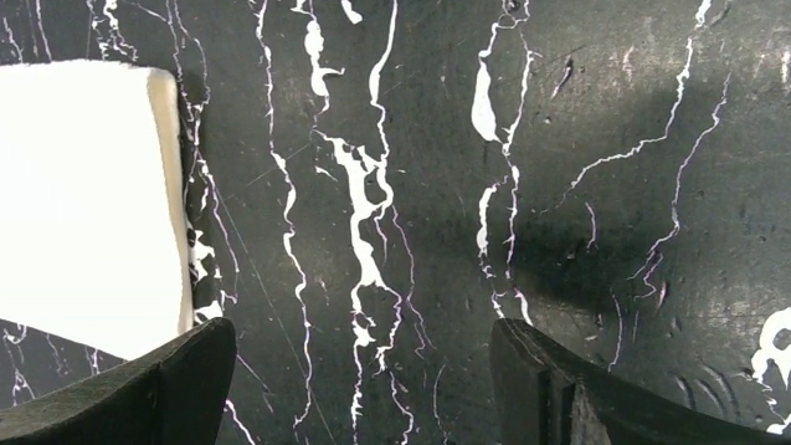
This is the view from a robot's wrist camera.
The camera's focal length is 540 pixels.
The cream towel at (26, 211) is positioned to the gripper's left.
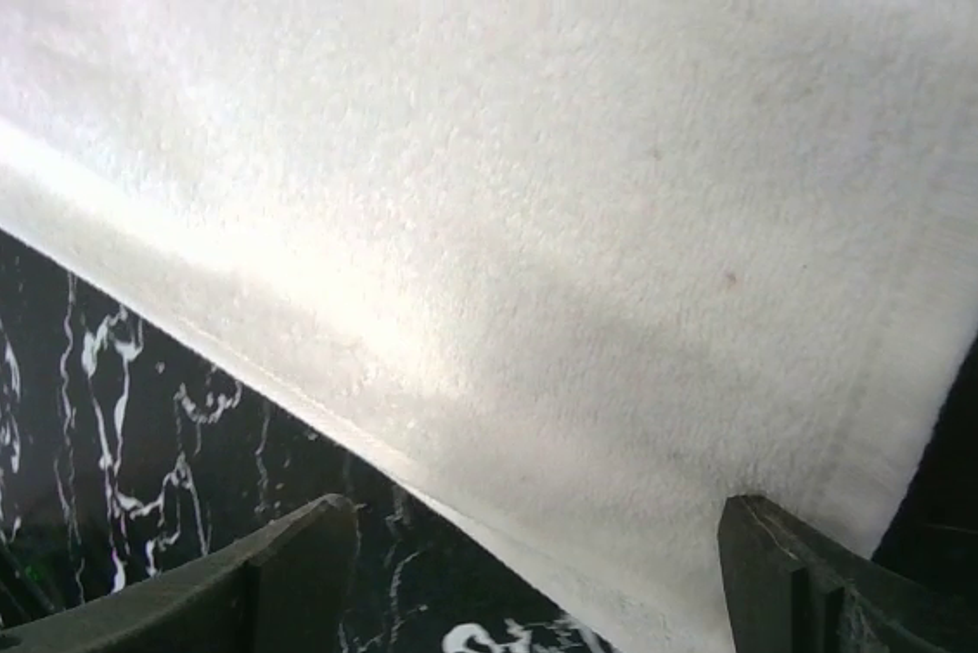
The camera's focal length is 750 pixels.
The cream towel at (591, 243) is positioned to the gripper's right.
